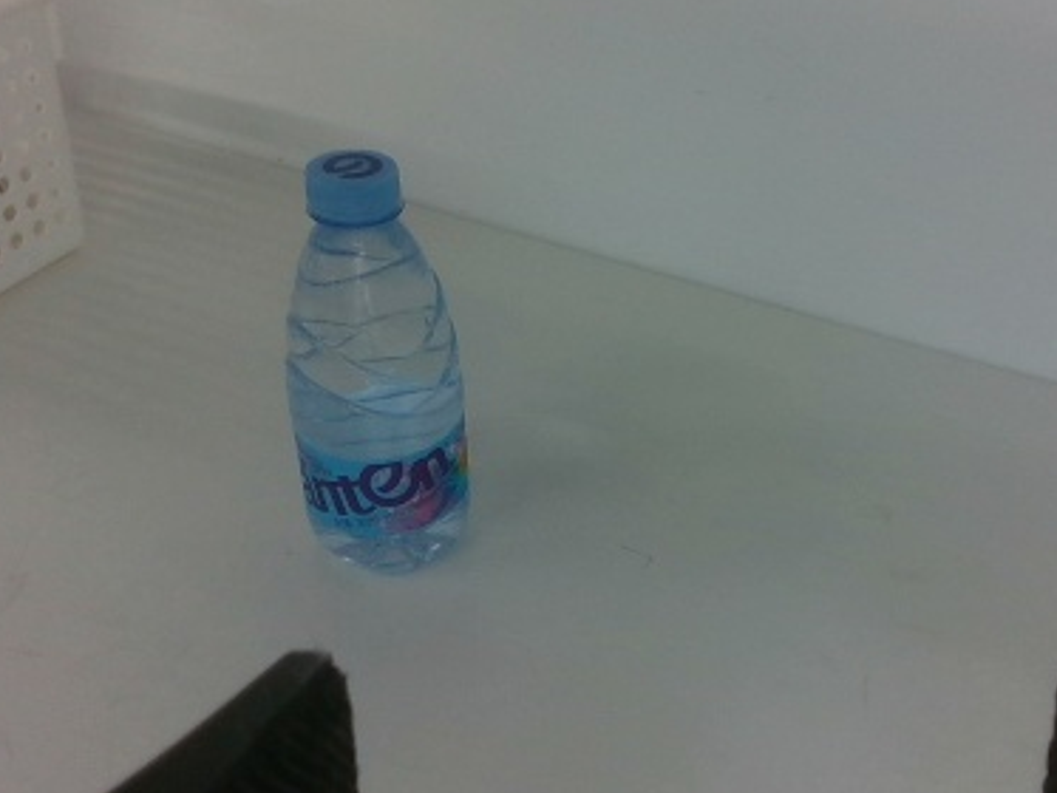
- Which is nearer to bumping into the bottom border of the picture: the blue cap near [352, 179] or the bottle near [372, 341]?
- the bottle
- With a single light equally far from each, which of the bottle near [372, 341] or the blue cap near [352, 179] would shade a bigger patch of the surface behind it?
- the bottle
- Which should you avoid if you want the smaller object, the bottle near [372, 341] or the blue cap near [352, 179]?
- the bottle
